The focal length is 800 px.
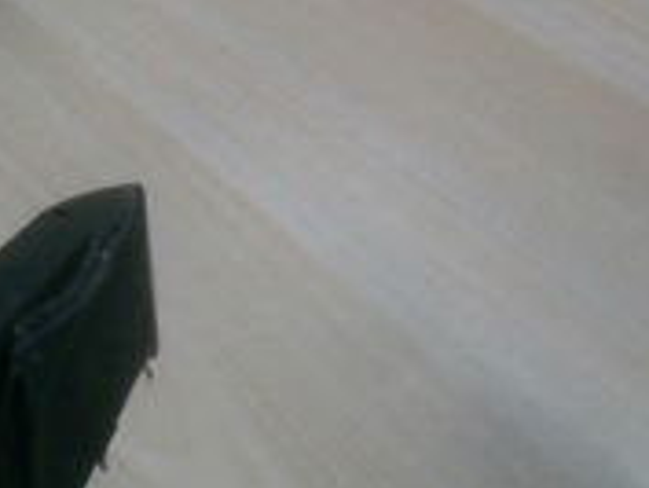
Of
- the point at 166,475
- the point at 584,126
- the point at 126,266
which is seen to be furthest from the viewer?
the point at 584,126

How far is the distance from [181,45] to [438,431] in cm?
12.8

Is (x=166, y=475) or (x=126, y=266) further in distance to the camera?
(x=166, y=475)

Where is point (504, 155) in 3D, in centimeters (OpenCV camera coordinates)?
(4.2, -2.1, 18.2)

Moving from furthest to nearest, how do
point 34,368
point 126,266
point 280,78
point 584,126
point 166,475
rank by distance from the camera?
point 280,78, point 584,126, point 166,475, point 126,266, point 34,368

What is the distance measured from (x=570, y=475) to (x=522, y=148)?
74mm

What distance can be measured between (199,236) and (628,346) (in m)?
0.096

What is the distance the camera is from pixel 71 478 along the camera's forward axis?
0.078 meters

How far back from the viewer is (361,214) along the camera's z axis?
181 mm

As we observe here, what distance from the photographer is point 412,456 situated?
153 mm

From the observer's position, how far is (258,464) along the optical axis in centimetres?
15.8

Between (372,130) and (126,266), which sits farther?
(372,130)

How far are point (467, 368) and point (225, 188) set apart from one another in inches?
2.84

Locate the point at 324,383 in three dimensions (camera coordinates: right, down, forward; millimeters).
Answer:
(0, 28, 163)

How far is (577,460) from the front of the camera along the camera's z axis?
0.147 m

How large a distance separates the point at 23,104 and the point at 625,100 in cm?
15.8

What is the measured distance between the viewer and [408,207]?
18.0 centimetres

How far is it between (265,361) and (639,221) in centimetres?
8.5

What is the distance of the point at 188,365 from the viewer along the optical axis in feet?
0.561

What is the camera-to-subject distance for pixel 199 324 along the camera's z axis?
0.574ft

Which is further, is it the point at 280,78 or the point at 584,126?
the point at 280,78

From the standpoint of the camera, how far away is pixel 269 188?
190mm

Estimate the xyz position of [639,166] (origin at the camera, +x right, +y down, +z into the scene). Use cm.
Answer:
(7.1, -1.7, 17.5)
